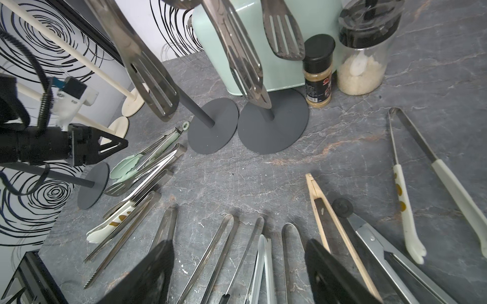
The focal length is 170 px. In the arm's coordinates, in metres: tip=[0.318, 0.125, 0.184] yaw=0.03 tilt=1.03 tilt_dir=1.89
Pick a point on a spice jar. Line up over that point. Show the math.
Spice jar: at (320, 44)
Going straight down, the gripper lands at: (293, 250)
Error right in the image ≈ 0.082 m
Error up in the image ≈ 0.213 m
Image right, in the arm's axes = (cos(yaw), sin(yaw)) = (cos(0.03), sin(0.03)) = (1.000, 0.030)
Image up, in the arm's axes = (-sin(yaw), cos(yaw)) = (-0.030, 1.000)
Move = error right × image right + error up × image up = 0.082 × (1.000, 0.030) + 0.213 × (-0.030, 1.000) = (0.076, 0.215) m
New position = tip + move = (0.318, 0.125) + (0.076, 0.215) = (0.394, 0.340) m
Distance to move = √(0.076² + 0.215²) = 0.228 m
Lined up already (within 0.02 m)? 0.228 ≥ 0.02, so no
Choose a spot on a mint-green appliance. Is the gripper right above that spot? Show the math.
Mint-green appliance: at (315, 14)
Going straight down, the gripper lands at: (293, 250)
Error right in the image ≈ 0.084 m
Error up in the image ≈ 0.245 m
Image right, in the arm's axes = (cos(yaw), sin(yaw)) = (cos(0.03), sin(0.03)) = (1.000, 0.030)
Image up, in the arm's axes = (-sin(yaw), cos(yaw)) = (-0.030, 1.000)
Move = error right × image right + error up × image up = 0.084 × (1.000, 0.030) + 0.245 × (-0.030, 1.000) = (0.077, 0.248) m
New position = tip + move = (0.318, 0.125) + (0.077, 0.248) = (0.395, 0.373) m
Distance to move = √(0.077² + 0.248²) = 0.260 m
Lined up (within 0.02 m)? 0.260 ≥ 0.02, so no
